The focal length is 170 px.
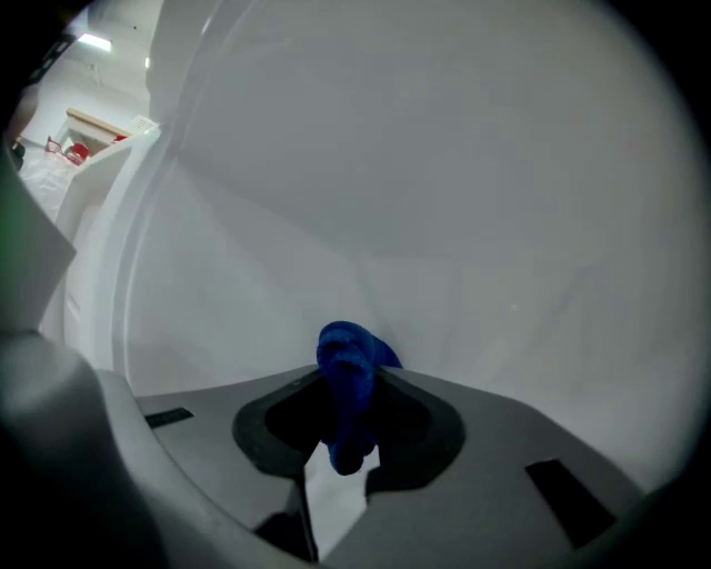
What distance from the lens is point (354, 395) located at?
0.284 ft

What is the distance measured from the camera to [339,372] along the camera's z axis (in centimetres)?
8.8

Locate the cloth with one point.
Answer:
[348, 357]
